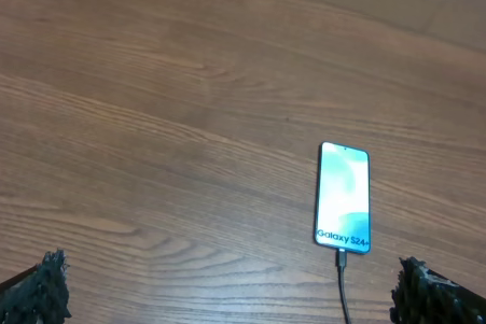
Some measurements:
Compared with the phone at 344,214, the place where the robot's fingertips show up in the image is lower.
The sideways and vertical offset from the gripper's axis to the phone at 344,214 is 5.8 in right and 8.1 in down.
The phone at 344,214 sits 18.6 in from the camera.
